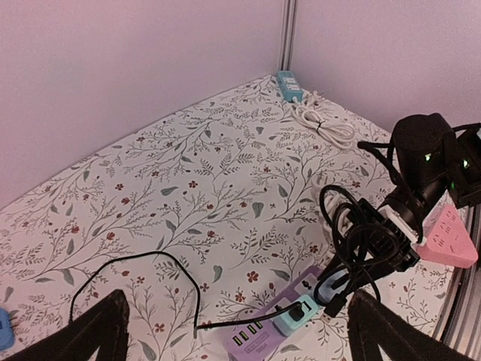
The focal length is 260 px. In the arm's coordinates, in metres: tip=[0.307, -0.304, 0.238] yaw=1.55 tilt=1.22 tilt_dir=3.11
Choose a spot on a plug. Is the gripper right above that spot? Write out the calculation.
Plug: pixel (289, 321)
Going straight down, the gripper lands at: (229, 357)
Error right in the image ~ 0.064 m
Error up in the image ~ 0.034 m
Image right, in the arm's axes = (cos(yaw), sin(yaw)) = (cos(1.55), sin(1.55)) = (0.021, 1.000)
Image up, in the arm's axes = (-sin(yaw), cos(yaw)) = (-1.000, 0.021)
Move = error right * image right + error up * image up = 0.064 * (0.021, 1.000) + 0.034 * (-1.000, 0.021) = (-0.033, 0.065) m
Target = tip + move = (0.307, -0.304) + (-0.033, 0.065) = (0.274, -0.239) m
Distance to move = sqrt((-0.033)**2 + 0.065**2) = 0.073 m
Lined up (within 0.02 m)? 0.073 >= 0.02, so no
